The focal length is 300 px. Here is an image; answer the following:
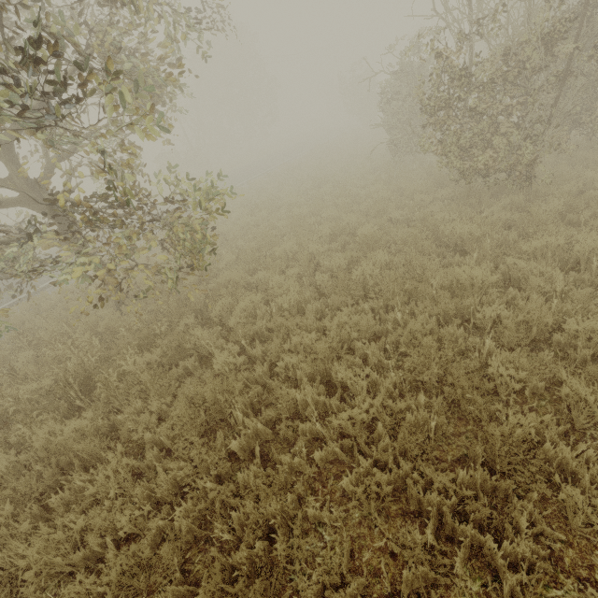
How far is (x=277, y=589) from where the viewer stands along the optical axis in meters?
2.57

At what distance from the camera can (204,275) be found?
826cm

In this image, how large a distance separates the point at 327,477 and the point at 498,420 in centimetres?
205

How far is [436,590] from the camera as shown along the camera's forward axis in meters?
2.40

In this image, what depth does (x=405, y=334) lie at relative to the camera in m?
4.26

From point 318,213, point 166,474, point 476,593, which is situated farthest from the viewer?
point 318,213

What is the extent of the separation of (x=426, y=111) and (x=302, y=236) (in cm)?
432

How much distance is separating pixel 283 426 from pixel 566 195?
24.3 ft

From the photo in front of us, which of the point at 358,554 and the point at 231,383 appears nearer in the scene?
the point at 358,554

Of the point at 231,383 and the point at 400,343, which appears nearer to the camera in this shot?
the point at 231,383

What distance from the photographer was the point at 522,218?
6.13 metres

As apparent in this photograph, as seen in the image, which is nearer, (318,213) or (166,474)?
(166,474)

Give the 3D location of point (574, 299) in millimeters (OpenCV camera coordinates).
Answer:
(3951, 7, 4293)

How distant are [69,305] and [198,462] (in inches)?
288

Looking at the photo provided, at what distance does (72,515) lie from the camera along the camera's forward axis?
3.29 meters

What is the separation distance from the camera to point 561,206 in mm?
6133

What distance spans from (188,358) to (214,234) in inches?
96.4

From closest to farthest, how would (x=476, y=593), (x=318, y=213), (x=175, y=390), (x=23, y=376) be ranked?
(x=476, y=593) → (x=175, y=390) → (x=23, y=376) → (x=318, y=213)

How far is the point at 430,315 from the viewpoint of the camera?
479cm

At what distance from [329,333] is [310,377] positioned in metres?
0.79

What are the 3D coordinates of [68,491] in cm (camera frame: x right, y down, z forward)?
(-287, 241, 373)

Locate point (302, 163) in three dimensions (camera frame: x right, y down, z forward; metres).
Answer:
(0.23, -9.46, 20.80)
